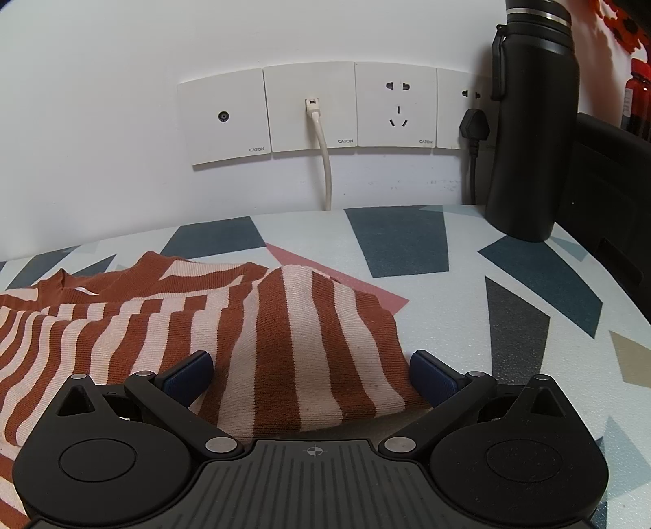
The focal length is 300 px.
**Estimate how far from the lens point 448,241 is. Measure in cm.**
about 25.0 cm

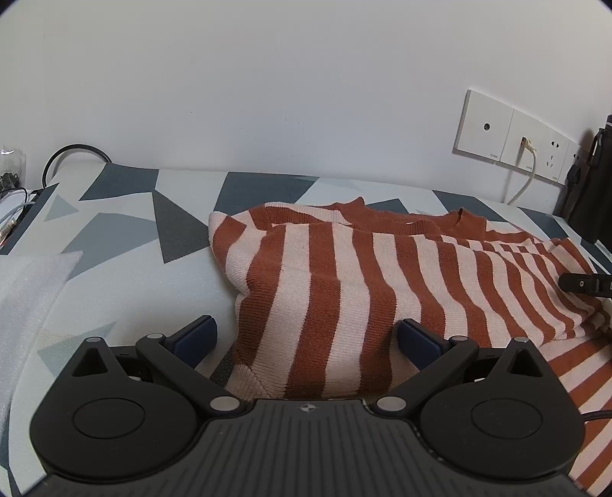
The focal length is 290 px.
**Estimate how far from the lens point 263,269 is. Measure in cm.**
about 15.4 cm

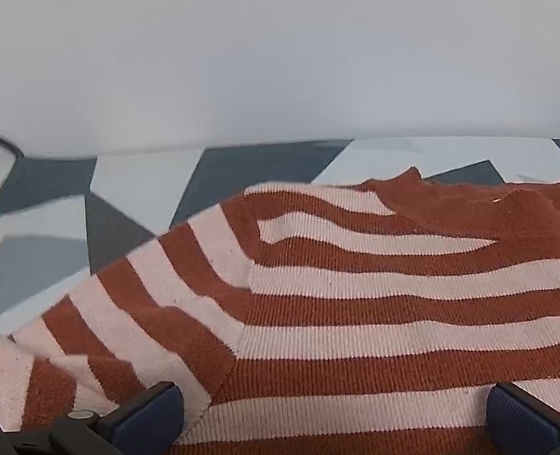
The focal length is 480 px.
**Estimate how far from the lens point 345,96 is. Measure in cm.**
about 34.5 cm

